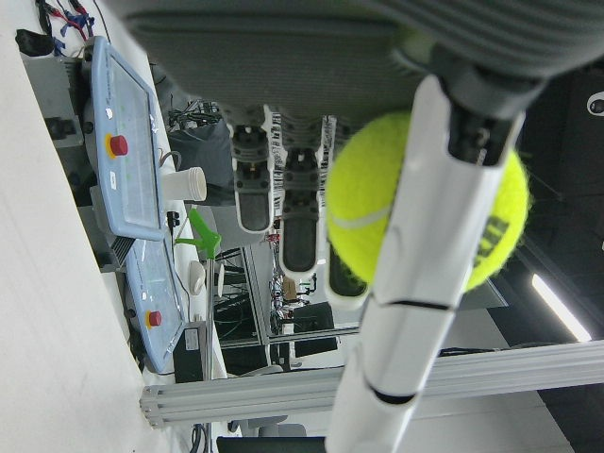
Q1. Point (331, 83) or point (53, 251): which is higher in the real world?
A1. point (331, 83)

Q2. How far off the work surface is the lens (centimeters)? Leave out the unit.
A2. 30.3

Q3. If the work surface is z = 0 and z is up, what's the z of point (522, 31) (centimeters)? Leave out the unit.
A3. 33.2

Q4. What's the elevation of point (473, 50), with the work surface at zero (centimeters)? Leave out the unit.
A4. 32.6

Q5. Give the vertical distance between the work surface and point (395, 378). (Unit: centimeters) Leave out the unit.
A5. 31.5

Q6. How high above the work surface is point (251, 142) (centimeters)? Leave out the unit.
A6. 27.7

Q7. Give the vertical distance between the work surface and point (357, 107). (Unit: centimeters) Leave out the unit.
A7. 31.3

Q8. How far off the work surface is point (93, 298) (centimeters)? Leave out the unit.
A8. 0.0

